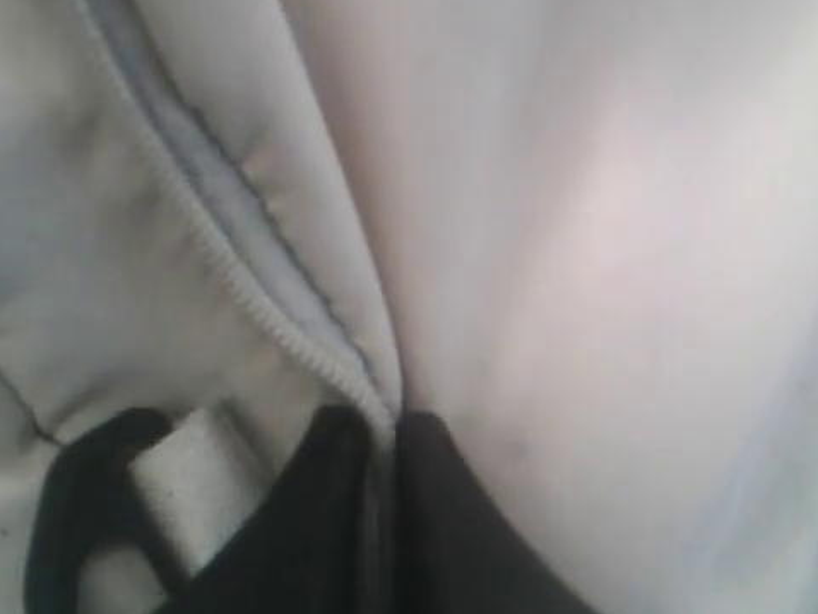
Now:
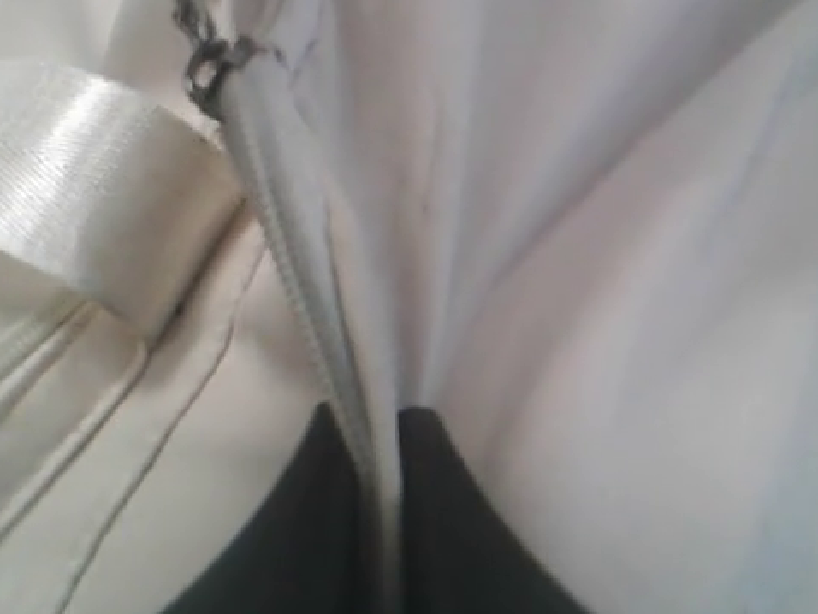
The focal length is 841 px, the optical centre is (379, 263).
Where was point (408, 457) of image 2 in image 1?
on the gripper
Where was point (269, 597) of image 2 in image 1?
on the gripper
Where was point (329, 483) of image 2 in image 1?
on the gripper
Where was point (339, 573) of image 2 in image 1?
on the gripper
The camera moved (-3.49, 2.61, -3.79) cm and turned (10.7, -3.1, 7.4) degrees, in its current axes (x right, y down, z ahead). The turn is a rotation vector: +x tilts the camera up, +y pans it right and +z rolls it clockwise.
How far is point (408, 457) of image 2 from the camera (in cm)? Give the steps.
Match in image 1: it moves with the camera, so can't triangulate
Estimated depth ~ 10.2 cm
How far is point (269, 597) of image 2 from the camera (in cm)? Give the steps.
Match in image 1: it moves with the camera, so can't triangulate
Estimated depth ~ 7.3 cm
